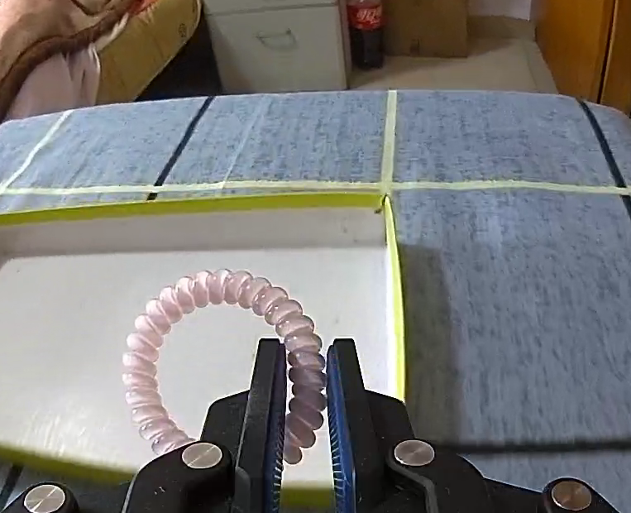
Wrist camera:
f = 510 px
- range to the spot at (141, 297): 10.4in
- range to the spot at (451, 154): 12.7in
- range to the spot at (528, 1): 58.8in
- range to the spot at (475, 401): 8.0in
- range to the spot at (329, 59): 53.5in
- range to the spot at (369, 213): 10.3in
